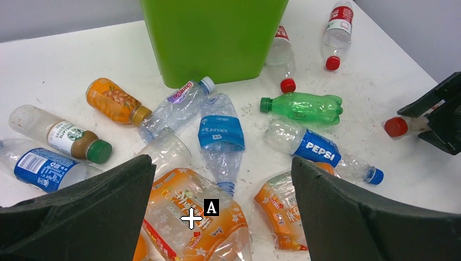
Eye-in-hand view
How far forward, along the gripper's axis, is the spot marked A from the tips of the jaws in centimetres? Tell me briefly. It's 2 centimetres.
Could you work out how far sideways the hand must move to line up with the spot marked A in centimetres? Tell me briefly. Estimate: 4 centimetres to the left.
